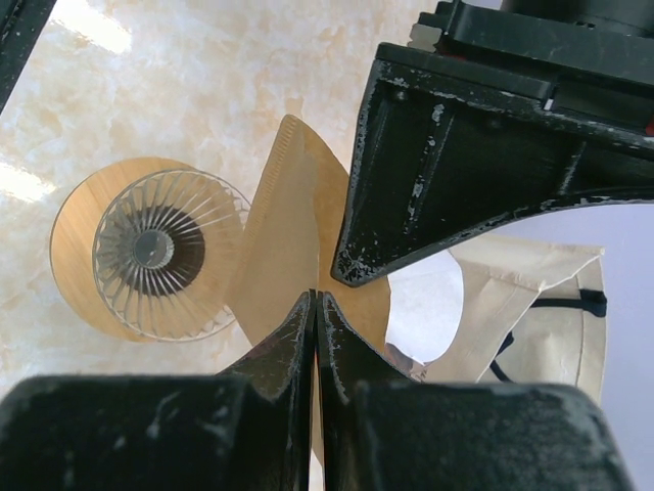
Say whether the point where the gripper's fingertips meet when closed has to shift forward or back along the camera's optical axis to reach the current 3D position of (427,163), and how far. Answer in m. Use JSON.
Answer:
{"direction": "back", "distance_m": 0.020}

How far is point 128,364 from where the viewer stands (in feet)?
1.262

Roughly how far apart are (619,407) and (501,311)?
0.301 meters

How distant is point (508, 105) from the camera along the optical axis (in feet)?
0.345

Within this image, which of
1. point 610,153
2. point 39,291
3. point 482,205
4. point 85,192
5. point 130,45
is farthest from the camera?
point 130,45

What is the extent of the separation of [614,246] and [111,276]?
67.6 cm

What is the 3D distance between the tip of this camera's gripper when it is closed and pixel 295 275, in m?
0.032

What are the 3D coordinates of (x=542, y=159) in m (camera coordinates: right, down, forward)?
(0.061, -0.026, 0.113)

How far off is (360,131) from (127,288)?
192 millimetres

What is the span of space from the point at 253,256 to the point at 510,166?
0.432ft

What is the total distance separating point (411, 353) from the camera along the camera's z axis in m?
0.308

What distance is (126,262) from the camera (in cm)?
25.4

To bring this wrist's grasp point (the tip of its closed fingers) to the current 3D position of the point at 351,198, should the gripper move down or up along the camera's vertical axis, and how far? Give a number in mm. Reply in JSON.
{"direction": "up", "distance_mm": 38}

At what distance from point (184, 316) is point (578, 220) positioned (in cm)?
64.7

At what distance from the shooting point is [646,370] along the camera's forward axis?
527 millimetres

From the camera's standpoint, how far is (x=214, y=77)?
1.383 feet

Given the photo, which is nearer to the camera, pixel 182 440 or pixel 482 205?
pixel 182 440

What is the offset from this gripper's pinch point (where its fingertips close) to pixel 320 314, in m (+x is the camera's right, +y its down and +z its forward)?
(0.002, -0.001, -0.029)

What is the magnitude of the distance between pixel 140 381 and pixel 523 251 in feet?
1.729

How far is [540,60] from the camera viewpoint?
0.110 metres

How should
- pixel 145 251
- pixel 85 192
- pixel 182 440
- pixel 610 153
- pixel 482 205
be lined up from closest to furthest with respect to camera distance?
1. pixel 182 440
2. pixel 610 153
3. pixel 482 205
4. pixel 85 192
5. pixel 145 251

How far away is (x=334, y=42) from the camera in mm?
523

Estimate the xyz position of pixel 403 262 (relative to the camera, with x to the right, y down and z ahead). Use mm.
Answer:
(28, 5, 145)

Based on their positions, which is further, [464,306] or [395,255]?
[464,306]

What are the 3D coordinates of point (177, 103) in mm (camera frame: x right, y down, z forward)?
(-150, -145, 399)

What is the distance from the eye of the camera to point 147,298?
25.8 cm
